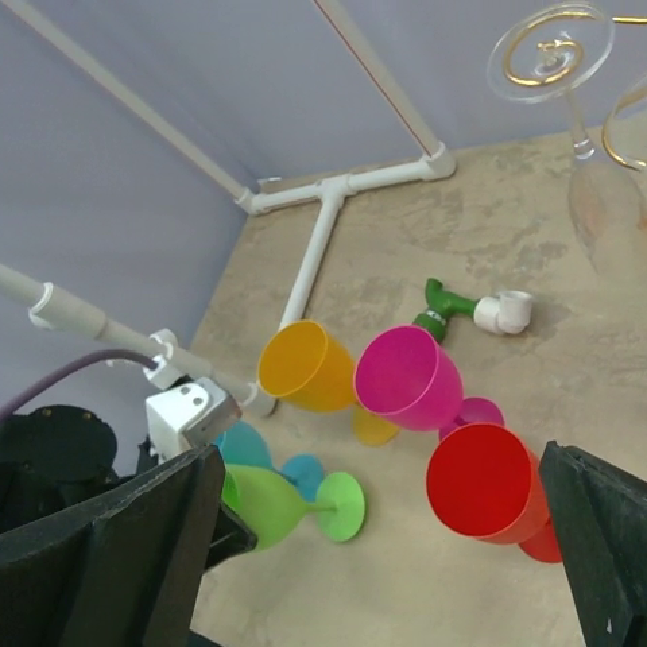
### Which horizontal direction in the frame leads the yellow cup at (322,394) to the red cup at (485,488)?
Right

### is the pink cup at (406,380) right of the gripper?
Yes

